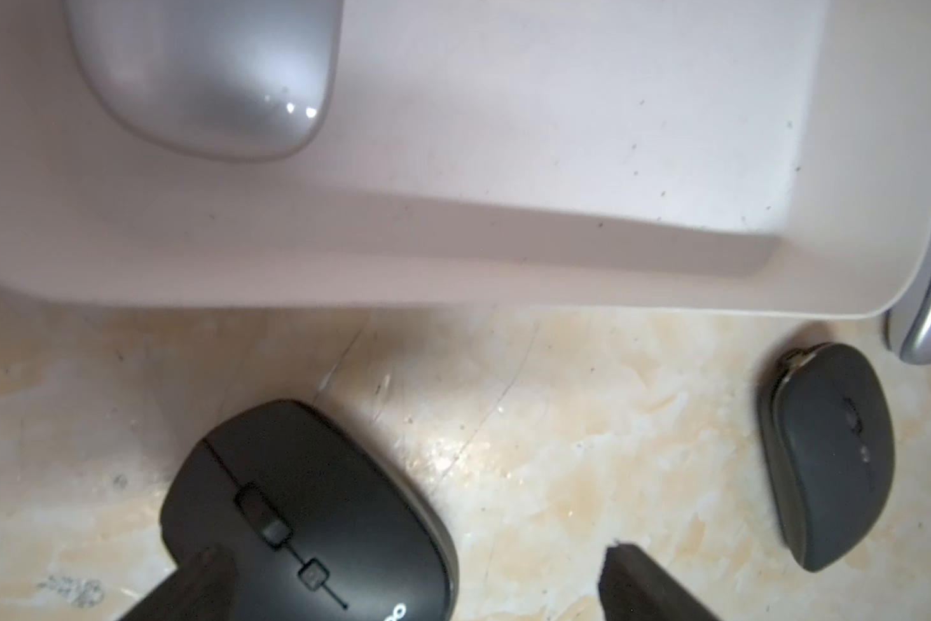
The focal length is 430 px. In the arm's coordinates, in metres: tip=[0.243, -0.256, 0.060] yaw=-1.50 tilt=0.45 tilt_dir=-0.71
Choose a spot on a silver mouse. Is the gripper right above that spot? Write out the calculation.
Silver mouse: pixel (206, 35)
Spot straight below the gripper: (381, 504)
Offset right in the picture ~ -0.037 m
Offset up in the picture ~ 0.108 m
Picture right, in the arm's axes = (cos(yaw), sin(yaw)) = (cos(-1.50), sin(-1.50)) = (0.071, -0.997)
Picture up, in the arm's axes = (-sin(yaw), cos(yaw)) = (0.997, 0.071)
Move = offset right * picture right + offset up * picture up = -0.037 * (0.071, -0.997) + 0.108 * (0.997, 0.071) = (0.105, 0.045) m
Goal = tip + move = (0.243, -0.256) + (0.105, 0.045) = (0.348, -0.211) m
Distance to move = sqrt(0.105**2 + 0.045**2) = 0.114 m
Lined up (within 0.02 m)? 0.114 >= 0.02, so no
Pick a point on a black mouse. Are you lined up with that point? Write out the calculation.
Black mouse: pixel (341, 546)
Spot straight below the gripper: (381, 504)
Offset right in the picture ~ -0.012 m
Offset up in the picture ~ -0.009 m
Picture right, in the arm's axes = (cos(yaw), sin(yaw)) = (cos(-1.50), sin(-1.50)) = (0.071, -0.997)
Picture up, in the arm's axes = (-sin(yaw), cos(yaw)) = (0.997, 0.071)
Move = offset right * picture right + offset up * picture up = -0.012 * (0.071, -0.997) + (-0.009) * (0.997, 0.071) = (-0.010, 0.011) m
Goal = tip + move = (0.243, -0.256) + (-0.010, 0.011) = (0.233, -0.245) m
Distance to move = sqrt((-0.010)**2 + 0.011**2) = 0.015 m
Lined up (within 0.02 m)? 0.015 < 0.02, so yes
